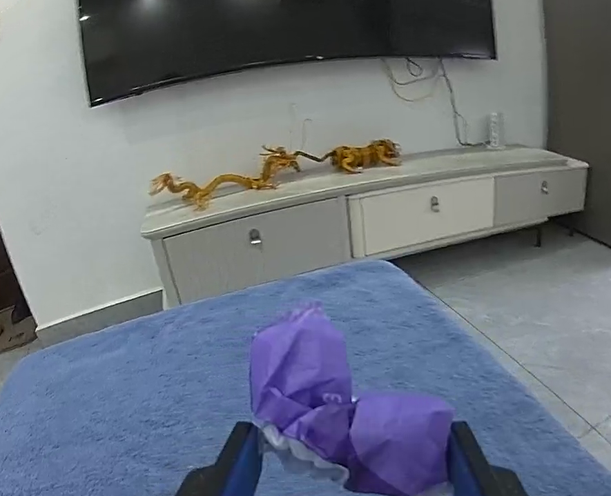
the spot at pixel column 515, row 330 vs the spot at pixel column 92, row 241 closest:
The spot at pixel column 515, row 330.
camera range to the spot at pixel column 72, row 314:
4.8ft.
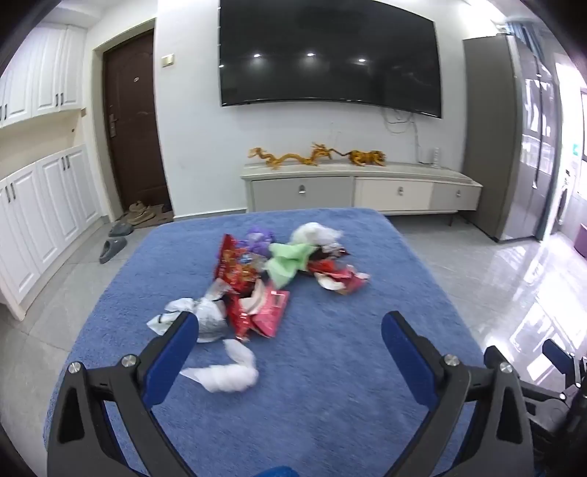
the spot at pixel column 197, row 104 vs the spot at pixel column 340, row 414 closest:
The spot at pixel column 340, row 414.
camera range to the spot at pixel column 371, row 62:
3.3ft.
